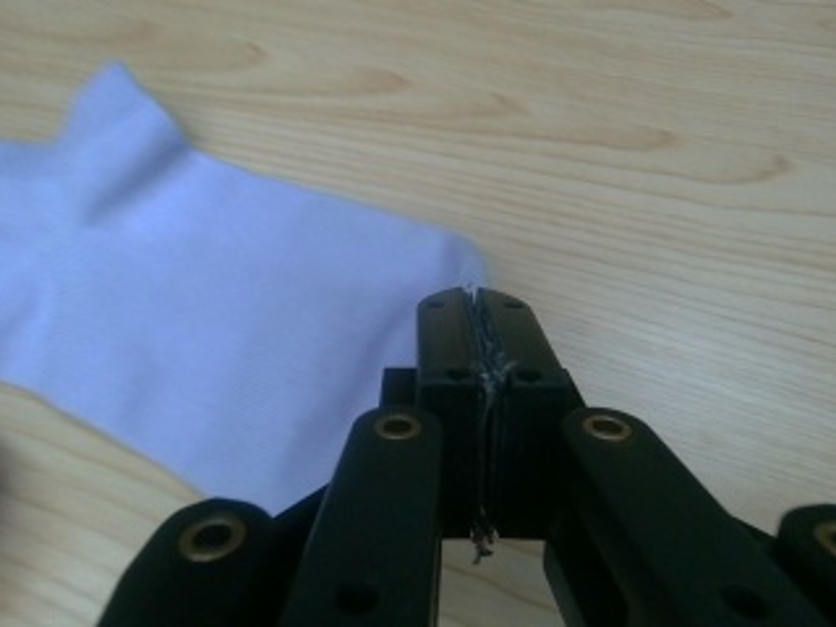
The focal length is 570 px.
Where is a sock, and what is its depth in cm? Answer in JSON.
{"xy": [111, 273], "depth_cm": 15.9}
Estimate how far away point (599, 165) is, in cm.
16.8
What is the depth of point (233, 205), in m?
0.167
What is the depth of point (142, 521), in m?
0.133
